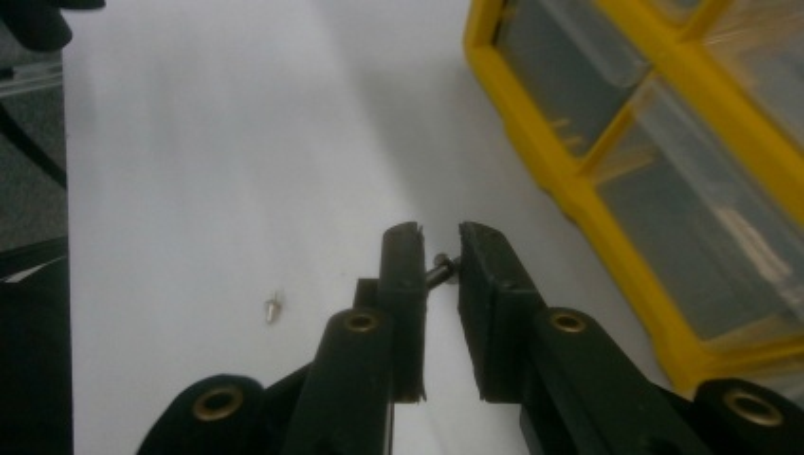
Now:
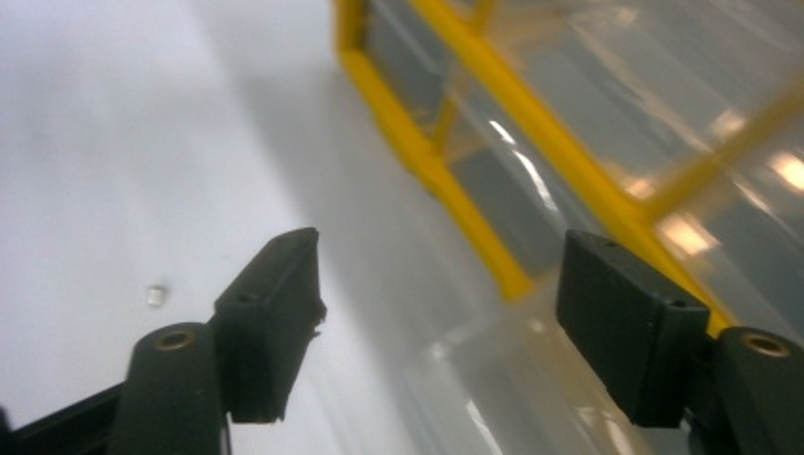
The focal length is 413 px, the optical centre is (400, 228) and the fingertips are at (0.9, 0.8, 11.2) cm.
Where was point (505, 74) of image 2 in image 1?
[725, 89]
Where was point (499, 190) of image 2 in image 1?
[669, 224]
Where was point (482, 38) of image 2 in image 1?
[699, 45]
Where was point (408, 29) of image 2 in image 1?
[580, 27]
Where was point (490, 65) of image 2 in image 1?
[703, 77]
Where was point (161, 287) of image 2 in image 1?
[276, 303]
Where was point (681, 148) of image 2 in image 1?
out of view
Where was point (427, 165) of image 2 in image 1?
[572, 186]
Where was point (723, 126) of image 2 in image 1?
out of view
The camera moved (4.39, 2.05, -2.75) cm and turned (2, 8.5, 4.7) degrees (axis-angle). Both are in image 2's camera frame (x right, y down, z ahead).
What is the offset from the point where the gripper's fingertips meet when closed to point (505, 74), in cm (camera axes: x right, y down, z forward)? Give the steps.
Match in image 1: (725, 89)
Lens distortion: small
Without the rotation = (725, 89) rotated by (-2, -8.5, -4.7) degrees = (623, 96)
Disparity in x = 623 − 505 = 118 px
Pixels from centre = 623 − 400 = 223 px
Depth = (focal length × move right − pixels from centre × move ahead) ÷ disparity = (413 × 4.39 − 223 × (-2.75)) ÷ 118 = (1813.07 − (-613.25)) ÷ 118 = 2426.32 ÷ 118 = 20.6 cm
Right of the camera = (x − centre x) × depth ÷ focal length = (505 − 400) × 20.6 ÷ 413 = 5.2 cm
Down from the camera = (y − centre y) × depth ÷ focal length = (74 − 228) × 20.6 ÷ 413 = -7.7 cm
From the fingertips = (right, down, depth) − fingertips = (5.2, -7.7, 20.6) − (0.9, 0.8, 11.2) = (4.3, -8.5, 9.4) cm
Is that point where the fingertips would close? no
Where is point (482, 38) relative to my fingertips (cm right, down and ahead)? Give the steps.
Match in image 1: (699, 45)
Lens distortion: small
Without the rotation = (699, 45) rotated by (-2, -8.5, -4.7) degrees = (597, 58)
Disparity in x = 597 − 482 = 115 px
Pixels from centre = 597 − 400 = 197 px
Depth = (focal length × move right − pixels from centre × move ahead) ÷ disparity = (413 × 4.39 − 197 × (-2.75)) ÷ 115 = (1813.07 − (-541.75)) ÷ 115 = 2354.82 ÷ 115 = 20.5 cm
Right of the camera = (x − centre x) × depth ÷ focal length = (482 − 400) × 20.5 ÷ 413 = 4.1 cm
Down from the camera = (y − centre y) × depth ÷ focal length = (38 − 228) × 20.5 ÷ 413 = -9.4 cm
From the fingertips = (right, down, depth) − fingertips = (4.1, -9.4, 20.5) − (0.9, 0.8, 11.2) = (3.2, -10.2, 9.3) cm
Is that point where the fingertips would close? no
